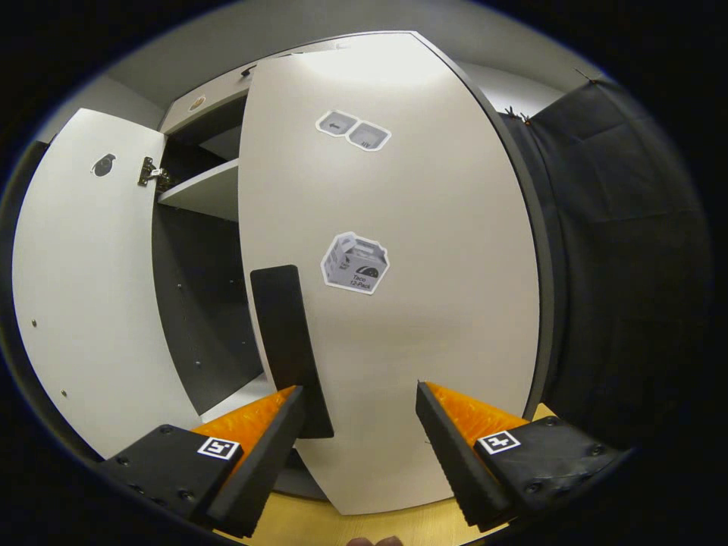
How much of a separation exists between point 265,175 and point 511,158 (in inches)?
9.27

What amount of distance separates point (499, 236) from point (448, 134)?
119 millimetres

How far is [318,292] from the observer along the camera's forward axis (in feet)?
0.606

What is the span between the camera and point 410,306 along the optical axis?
185 mm

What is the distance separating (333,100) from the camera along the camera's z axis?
18.6cm

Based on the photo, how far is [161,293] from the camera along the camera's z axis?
0.292 meters

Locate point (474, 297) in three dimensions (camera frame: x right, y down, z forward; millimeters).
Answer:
(91, 22, 185)

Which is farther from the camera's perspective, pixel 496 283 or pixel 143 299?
pixel 143 299

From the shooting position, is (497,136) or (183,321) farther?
(183,321)

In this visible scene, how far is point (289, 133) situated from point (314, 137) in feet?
0.088

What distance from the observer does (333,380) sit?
18.4 centimetres

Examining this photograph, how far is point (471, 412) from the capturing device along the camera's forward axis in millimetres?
92

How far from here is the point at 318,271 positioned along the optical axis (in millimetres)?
185

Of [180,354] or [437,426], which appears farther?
[180,354]

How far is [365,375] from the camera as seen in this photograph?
184 millimetres

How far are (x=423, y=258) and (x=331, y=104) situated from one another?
0.194 m

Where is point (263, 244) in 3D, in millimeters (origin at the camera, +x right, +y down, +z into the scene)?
(-81, -27, 184)
